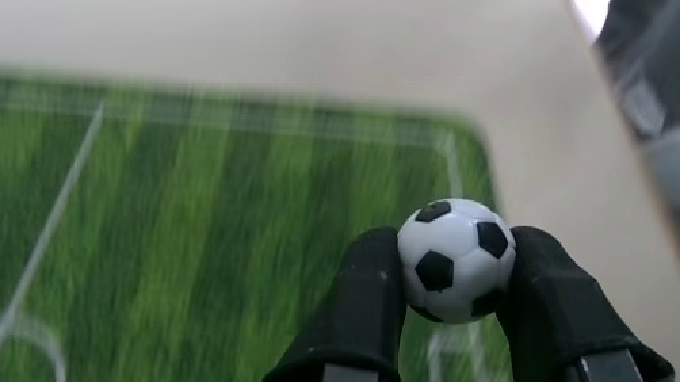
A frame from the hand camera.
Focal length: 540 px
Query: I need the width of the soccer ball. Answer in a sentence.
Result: A gripper closing on the soccer ball needs an opening of about 18 millimetres.
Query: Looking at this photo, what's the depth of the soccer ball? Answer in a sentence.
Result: From the lens, the soccer ball is about 84 millimetres away.
